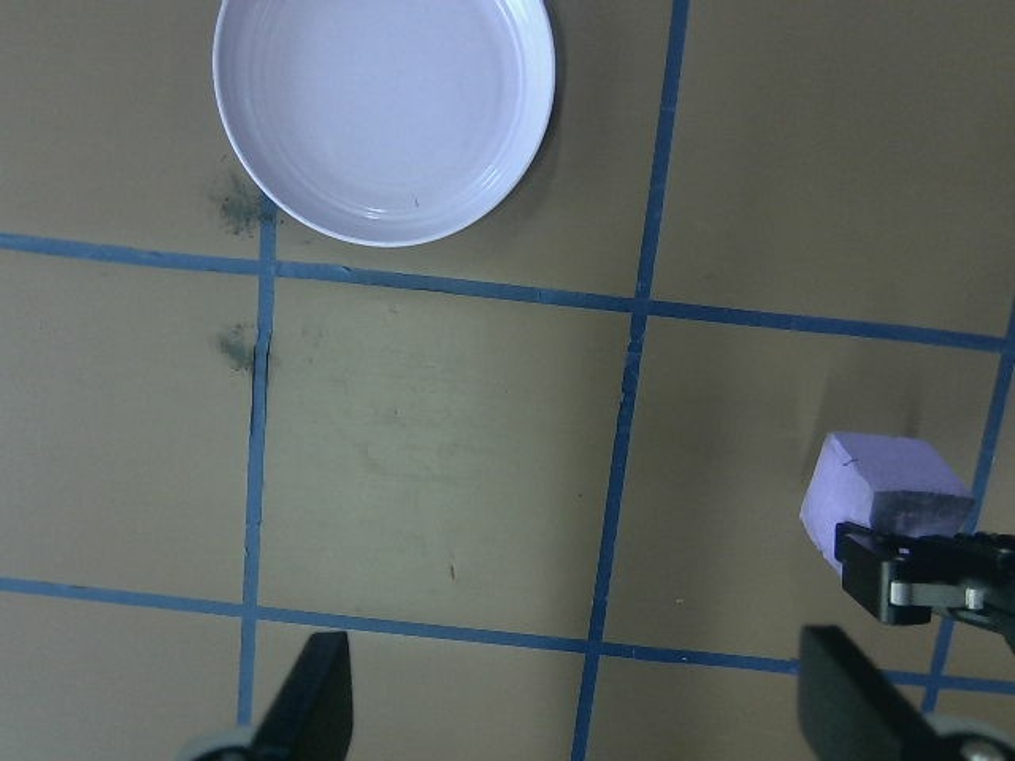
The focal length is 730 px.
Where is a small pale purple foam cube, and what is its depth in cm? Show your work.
Position in the image: (890, 484)
Endpoints: (801, 513), (947, 465)
Size in the image = √((947 - 801)² + (513 - 465)²) = 154 px
True size ≈ 9.1 cm
Distance = focal length × true size / size in the image = 730 × 9.1 / 154 = 43.1 cm
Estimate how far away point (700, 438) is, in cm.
48.5
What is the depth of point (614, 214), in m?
0.461
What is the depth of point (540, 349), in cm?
47.6
